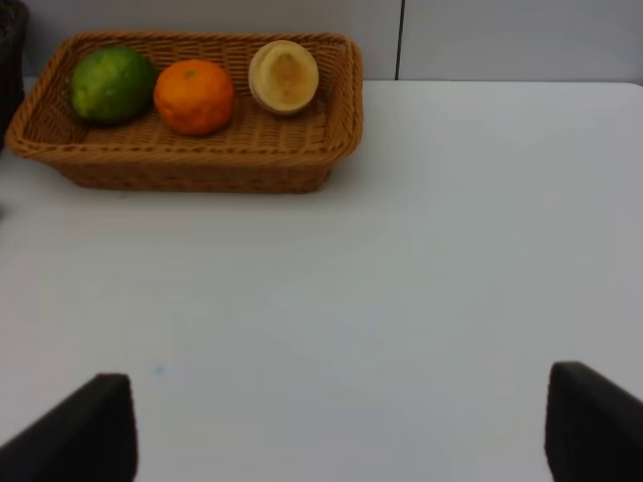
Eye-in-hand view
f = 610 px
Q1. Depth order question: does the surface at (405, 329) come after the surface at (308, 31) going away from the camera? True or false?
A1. false

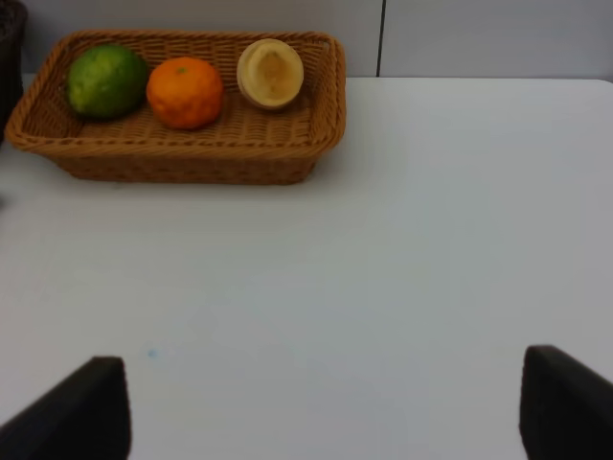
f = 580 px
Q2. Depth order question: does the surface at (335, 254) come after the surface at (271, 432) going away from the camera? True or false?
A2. true

